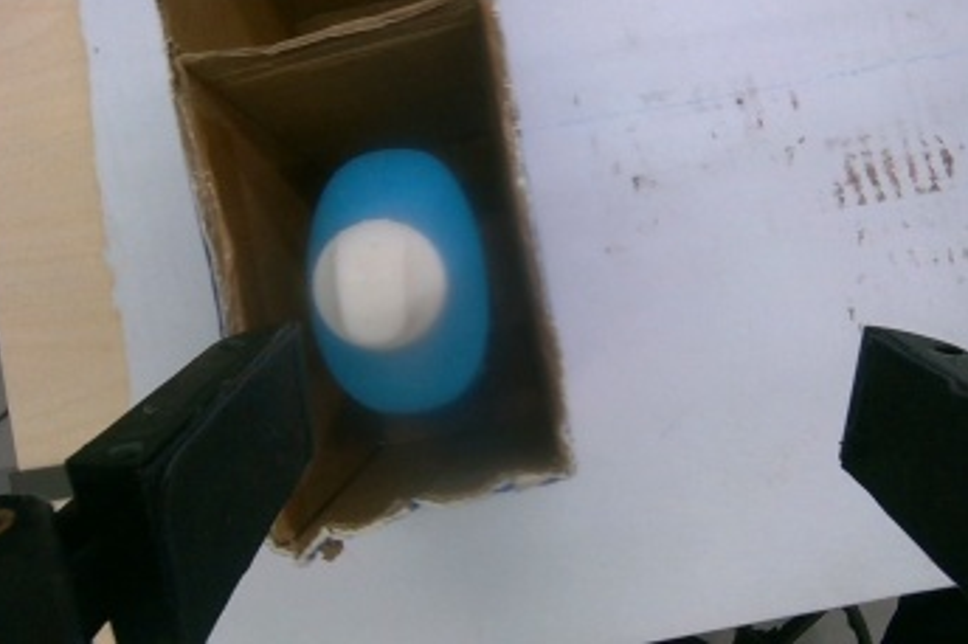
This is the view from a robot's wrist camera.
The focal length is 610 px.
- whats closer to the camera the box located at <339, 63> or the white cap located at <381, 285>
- The white cap
